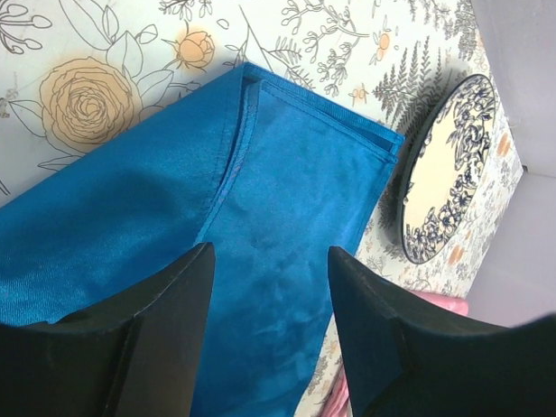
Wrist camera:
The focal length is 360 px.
What's the additional depth of the surface at (291, 160) compared with the surface at (28, 85) in centimeters? Digits only.
11.0

Please determine how far apart the surface at (291, 160) and the surface at (340, 236) are. Report lengths in centimeters. Digits only.
10.5

how far the surface at (49, 125) from the surface at (356, 307)
Report lengths in centimeters. Digits only.
13.2

Which of the surface at (253, 138) or the surface at (340, 236) is the shorter distance from the camera?
surface at (253, 138)

Which one is closer up, the surface at (49, 125) or the surface at (356, 307)?
surface at (356, 307)

distance camera the surface at (409, 356)
Report lengths in centimeters. Digits only.
6.0

